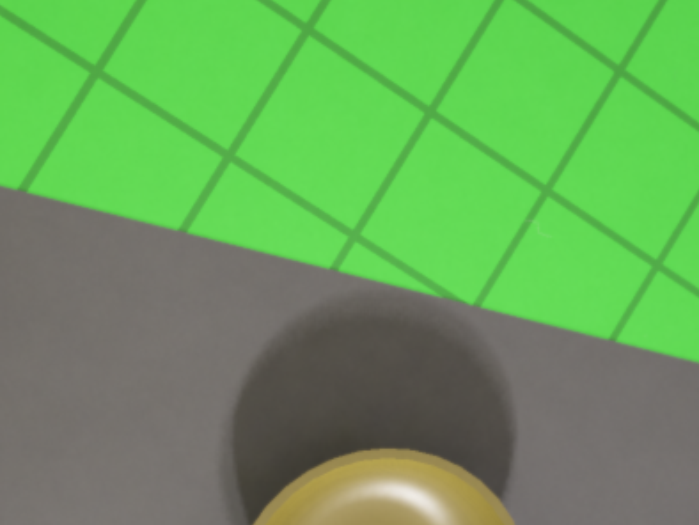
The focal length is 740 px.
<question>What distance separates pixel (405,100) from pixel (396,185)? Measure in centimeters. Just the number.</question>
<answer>2.8</answer>
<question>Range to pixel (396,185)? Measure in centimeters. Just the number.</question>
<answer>24.3</answer>
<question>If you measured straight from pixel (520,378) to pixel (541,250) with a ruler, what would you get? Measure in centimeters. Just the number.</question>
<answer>4.4</answer>
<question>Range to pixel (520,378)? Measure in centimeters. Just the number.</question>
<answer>25.2</answer>
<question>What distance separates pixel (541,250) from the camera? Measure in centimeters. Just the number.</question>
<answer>25.3</answer>
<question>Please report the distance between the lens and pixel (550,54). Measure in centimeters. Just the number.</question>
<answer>25.2</answer>
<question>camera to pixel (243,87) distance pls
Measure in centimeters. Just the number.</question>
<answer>23.4</answer>
